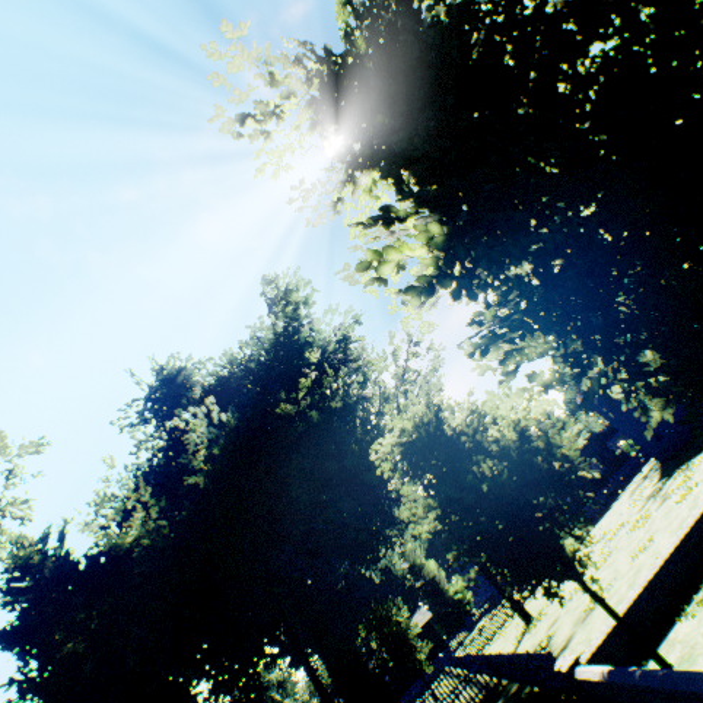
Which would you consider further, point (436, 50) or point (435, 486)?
point (435, 486)

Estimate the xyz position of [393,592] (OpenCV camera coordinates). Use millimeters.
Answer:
(6257, 35353, 69977)

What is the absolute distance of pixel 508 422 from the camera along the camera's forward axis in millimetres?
10342

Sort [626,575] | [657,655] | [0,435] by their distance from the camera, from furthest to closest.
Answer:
[0,435] → [626,575] → [657,655]

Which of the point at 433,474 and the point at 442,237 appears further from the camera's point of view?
the point at 433,474

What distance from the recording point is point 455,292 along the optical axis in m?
3.55

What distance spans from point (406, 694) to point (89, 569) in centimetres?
3811

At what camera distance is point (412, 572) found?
66.6 meters

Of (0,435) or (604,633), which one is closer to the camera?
(604,633)

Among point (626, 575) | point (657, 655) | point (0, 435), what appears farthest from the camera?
point (0, 435)

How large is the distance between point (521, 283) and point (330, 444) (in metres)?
25.1

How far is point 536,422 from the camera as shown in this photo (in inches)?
444

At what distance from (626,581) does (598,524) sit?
22612 millimetres

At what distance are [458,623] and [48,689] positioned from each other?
50.5 meters

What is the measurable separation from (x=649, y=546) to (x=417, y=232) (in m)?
19.9

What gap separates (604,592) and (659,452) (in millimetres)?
20325

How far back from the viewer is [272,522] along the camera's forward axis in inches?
1062

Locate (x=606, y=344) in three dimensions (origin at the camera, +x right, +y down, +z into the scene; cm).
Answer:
(220, -6, 393)

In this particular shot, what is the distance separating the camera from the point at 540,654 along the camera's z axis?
41.7ft

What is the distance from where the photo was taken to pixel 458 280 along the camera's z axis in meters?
3.58

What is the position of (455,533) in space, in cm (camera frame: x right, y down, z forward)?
(234, 402, 1048)

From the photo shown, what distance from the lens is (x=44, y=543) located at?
33.9 m

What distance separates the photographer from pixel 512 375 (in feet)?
15.1
